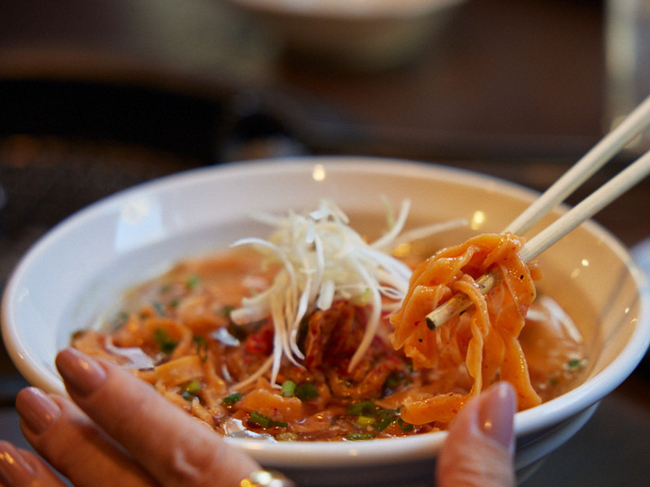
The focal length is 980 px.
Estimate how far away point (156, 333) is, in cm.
32.7
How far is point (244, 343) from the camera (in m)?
0.323
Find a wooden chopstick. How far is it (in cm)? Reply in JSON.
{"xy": [626, 175], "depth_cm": 30.4}
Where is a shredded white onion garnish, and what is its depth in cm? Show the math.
Position in the image: (326, 275)
Edges: (232, 318), (461, 220)
Apparent span = sqrt((461 - 232)^2 + (318 - 220)^2) = 249 px
Physical span: about 8.1 cm
Distance from the camera = focal length * physical span / apparent span = 980 * 8.1 / 249 = 31.9 cm
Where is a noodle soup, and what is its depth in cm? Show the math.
Position in the image: (324, 370)
Edges: (76, 334), (573, 384)
Apparent span = sqrt((573 - 76)^2 + (384 - 334)^2) = 500 px
Physical span: about 16.1 cm
Distance from the camera = focal length * physical span / apparent span = 980 * 16.1 / 500 = 31.6 cm
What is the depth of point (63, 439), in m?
0.232
